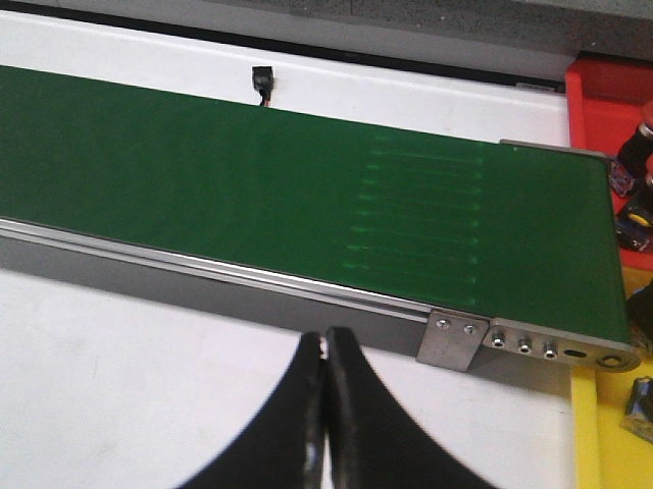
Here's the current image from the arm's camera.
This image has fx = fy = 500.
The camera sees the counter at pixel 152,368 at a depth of 341 millimeters.
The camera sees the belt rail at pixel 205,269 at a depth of 317 millimeters.
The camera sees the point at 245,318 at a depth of 358 millimeters.
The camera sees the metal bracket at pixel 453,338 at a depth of 303 millimeters.
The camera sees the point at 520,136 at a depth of 480 millimeters.
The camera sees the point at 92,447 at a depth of 310 millimeters.
